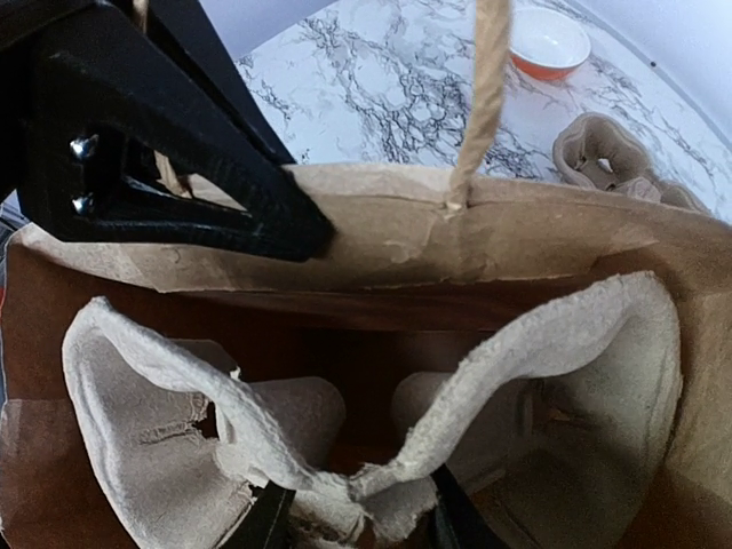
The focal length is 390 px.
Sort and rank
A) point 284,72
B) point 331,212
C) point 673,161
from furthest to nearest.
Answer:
point 284,72 → point 673,161 → point 331,212

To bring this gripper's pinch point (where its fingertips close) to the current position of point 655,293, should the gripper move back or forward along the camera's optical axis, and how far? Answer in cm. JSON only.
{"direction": "back", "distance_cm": 1.8}

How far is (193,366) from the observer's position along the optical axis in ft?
0.235

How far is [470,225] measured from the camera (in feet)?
0.293

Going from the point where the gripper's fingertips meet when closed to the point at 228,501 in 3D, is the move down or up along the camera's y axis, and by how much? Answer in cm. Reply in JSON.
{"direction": "down", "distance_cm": 3.1}

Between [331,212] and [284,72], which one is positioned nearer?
[331,212]

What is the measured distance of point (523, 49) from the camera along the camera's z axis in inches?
16.80

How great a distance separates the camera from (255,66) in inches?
21.21

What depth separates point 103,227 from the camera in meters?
0.090

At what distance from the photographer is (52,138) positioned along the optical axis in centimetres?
6.3

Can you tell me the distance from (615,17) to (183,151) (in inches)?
26.38

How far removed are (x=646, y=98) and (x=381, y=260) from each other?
528 mm

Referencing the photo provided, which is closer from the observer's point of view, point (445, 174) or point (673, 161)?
point (445, 174)

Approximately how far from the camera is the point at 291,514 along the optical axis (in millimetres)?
71

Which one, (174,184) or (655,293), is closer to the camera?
(655,293)

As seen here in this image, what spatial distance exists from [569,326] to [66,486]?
18.3 cm

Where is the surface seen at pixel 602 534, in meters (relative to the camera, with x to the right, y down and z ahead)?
(0.081, 0.087, 0.093)

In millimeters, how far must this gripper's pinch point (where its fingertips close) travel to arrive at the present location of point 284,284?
63

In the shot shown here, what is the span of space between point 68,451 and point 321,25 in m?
0.622

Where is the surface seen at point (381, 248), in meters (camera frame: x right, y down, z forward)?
(0.006, -0.006, 0.101)

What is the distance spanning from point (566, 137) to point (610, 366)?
338 mm

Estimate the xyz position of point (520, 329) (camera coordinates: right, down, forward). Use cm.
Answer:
(2.8, 1.0, 6.3)

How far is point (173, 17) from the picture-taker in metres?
0.071

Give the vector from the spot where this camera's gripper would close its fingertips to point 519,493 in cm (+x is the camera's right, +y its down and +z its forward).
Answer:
(5.6, 2.6, 2.2)

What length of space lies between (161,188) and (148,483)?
0.325 ft

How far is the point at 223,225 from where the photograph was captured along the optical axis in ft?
0.317

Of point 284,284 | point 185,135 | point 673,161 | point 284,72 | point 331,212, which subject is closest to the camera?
point 185,135
